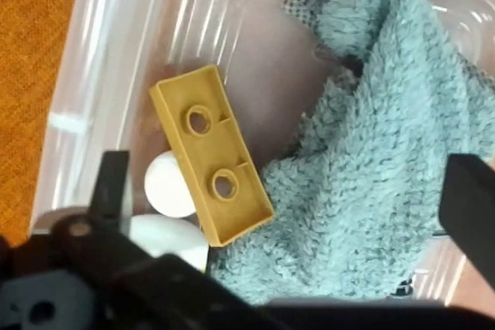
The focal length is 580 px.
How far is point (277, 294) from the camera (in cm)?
31.9
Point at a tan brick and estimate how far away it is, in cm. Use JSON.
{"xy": [214, 151], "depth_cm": 30.1}
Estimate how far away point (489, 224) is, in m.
0.137
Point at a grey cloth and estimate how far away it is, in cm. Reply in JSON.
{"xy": [379, 139], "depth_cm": 27.5}
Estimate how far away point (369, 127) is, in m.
0.274
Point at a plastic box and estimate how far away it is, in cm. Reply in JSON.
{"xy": [104, 46], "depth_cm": 19.6}
